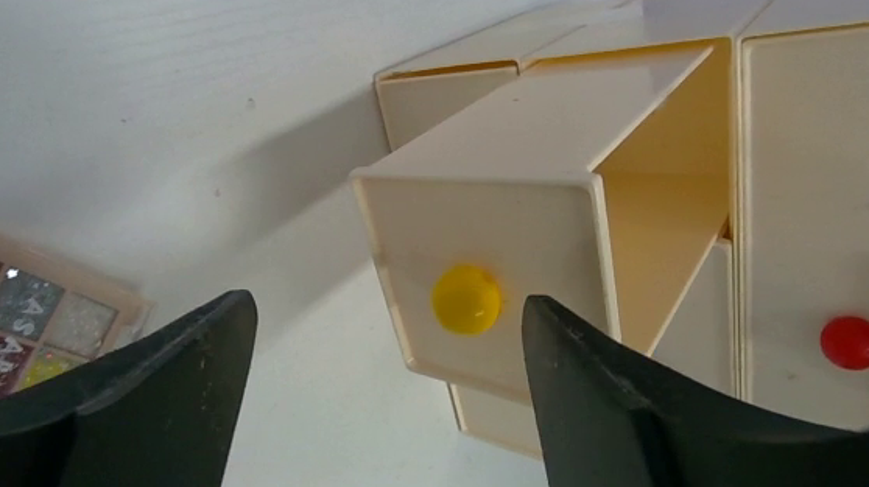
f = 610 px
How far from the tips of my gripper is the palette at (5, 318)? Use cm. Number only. 11.5
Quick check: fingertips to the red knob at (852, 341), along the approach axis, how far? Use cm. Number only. 2.7
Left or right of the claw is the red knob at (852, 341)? right
